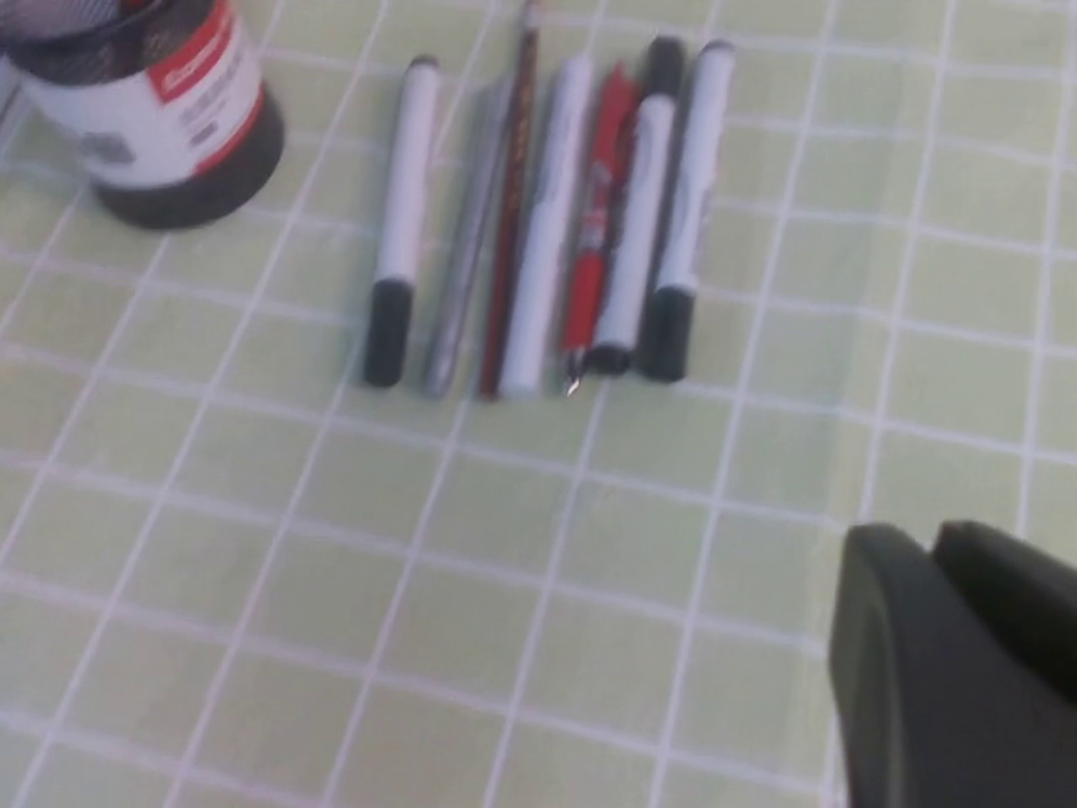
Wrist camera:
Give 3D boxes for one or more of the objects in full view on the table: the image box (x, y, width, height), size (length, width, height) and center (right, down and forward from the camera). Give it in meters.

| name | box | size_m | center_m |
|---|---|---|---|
| white marker | [638, 40, 97, 342] | [0.146, 0.017, 0.015] | [0.057, -0.074, 0.387] |
| white marker | [587, 37, 98, 338] | [0.146, 0.016, 0.015] | [0.039, -0.077, 0.390] |
| white marker | [363, 56, 76, 331] | [0.145, 0.016, 0.016] | [-0.052, -0.073, 0.398] |

